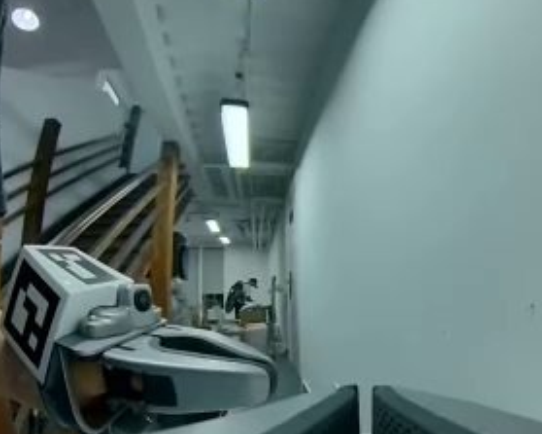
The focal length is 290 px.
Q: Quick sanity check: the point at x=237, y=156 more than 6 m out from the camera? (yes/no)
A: No
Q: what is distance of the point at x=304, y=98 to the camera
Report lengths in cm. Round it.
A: 257 cm
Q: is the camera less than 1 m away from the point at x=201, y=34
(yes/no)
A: No
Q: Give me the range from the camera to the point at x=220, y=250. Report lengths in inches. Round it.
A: 172 in
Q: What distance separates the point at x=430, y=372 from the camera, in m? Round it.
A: 0.61 m
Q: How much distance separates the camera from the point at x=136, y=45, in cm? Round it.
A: 179 cm
